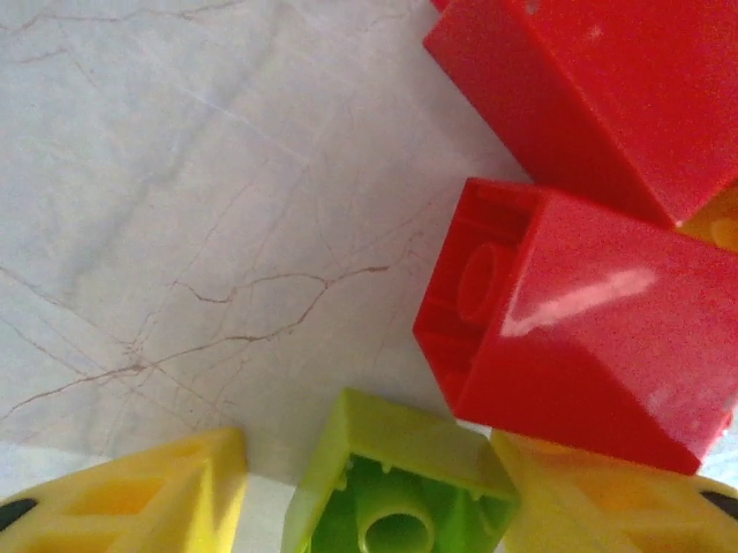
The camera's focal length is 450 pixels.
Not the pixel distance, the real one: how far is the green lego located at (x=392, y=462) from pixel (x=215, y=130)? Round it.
6 cm.
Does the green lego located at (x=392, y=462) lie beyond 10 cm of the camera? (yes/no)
No.
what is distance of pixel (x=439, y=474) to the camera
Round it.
7 cm.
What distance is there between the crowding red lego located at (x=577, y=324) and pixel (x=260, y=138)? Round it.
6 cm.
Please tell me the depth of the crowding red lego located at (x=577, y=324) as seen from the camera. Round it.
6 cm.
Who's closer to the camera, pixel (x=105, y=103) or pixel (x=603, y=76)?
Pixel (x=603, y=76).
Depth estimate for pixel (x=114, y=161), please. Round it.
8 cm.
